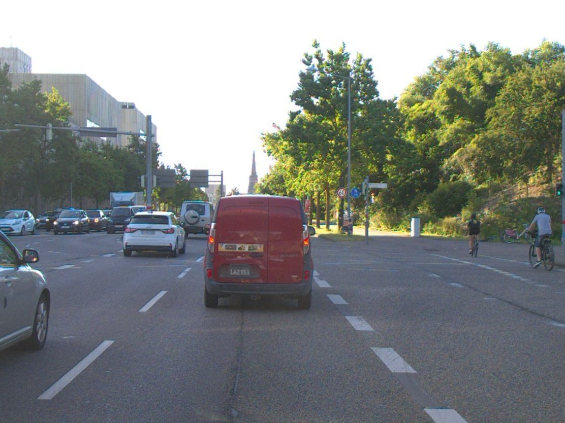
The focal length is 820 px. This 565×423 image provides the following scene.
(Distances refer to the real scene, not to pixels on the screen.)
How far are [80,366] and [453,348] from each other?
426 cm

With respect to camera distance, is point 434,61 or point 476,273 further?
point 434,61

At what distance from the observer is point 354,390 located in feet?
23.4

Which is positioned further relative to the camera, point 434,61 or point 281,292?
point 434,61

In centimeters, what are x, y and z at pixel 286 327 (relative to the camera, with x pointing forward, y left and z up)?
(1091, -5, -148)

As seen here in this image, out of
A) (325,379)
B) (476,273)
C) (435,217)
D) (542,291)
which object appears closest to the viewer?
(325,379)

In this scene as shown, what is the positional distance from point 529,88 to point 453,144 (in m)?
20.9

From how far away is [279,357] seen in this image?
868 cm

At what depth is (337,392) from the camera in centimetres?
703

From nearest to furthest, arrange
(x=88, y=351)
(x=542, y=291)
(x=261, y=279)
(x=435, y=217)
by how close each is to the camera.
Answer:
(x=88, y=351), (x=261, y=279), (x=542, y=291), (x=435, y=217)

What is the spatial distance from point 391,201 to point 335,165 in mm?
18552

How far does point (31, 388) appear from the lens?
6850mm

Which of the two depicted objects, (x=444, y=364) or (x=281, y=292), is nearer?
(x=444, y=364)

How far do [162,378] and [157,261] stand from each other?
1532 cm

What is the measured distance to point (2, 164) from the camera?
6358 centimetres

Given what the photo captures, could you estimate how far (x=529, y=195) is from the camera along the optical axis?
2058 inches

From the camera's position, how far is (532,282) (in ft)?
59.2

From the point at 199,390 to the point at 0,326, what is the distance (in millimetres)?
1998

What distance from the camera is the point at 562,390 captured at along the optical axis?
7301mm

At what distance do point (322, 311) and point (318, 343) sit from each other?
9.38 feet

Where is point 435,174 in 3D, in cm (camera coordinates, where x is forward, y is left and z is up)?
(7018, -1302, 302)

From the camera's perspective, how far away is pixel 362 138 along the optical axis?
178 ft

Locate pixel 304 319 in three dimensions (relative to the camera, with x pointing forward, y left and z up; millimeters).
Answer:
(11809, -315, -1485)
